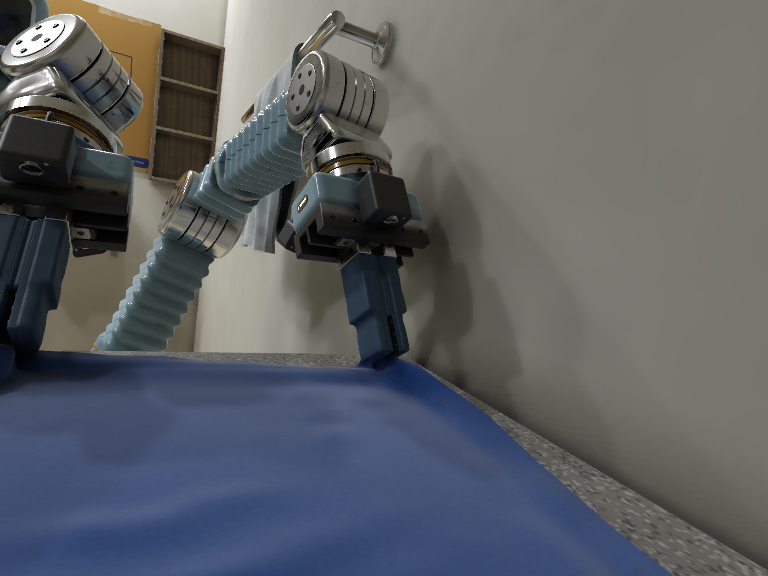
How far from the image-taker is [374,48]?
52.4 cm

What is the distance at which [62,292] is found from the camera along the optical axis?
7.091 ft

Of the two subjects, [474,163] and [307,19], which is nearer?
[474,163]

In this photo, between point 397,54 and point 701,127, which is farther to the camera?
point 397,54

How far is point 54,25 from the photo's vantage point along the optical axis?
1.068ft

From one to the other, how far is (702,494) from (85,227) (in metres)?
0.37

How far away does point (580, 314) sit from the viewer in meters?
0.26

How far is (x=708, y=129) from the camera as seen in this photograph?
0.21 meters

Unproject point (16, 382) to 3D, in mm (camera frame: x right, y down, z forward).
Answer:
(-186, 48, 226)

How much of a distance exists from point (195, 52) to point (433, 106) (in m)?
2.32

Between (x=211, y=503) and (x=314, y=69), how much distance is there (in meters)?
0.33

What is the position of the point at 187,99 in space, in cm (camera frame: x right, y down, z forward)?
(-100.2, -96.1, 226.7)

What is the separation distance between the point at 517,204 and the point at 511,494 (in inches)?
7.75

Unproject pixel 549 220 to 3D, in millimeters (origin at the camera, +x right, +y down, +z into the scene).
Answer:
(106, -43, 285)

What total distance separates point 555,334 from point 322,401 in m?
0.15

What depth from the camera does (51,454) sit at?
0.17 m

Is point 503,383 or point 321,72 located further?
point 321,72

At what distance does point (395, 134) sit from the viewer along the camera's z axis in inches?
19.22

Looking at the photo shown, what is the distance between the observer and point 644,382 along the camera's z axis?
0.22 m

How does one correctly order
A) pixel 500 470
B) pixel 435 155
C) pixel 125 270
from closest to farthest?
pixel 500 470
pixel 435 155
pixel 125 270

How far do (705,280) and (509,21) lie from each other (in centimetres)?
24.4

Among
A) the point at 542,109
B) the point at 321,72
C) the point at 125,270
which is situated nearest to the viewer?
the point at 542,109

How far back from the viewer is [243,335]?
3.896ft
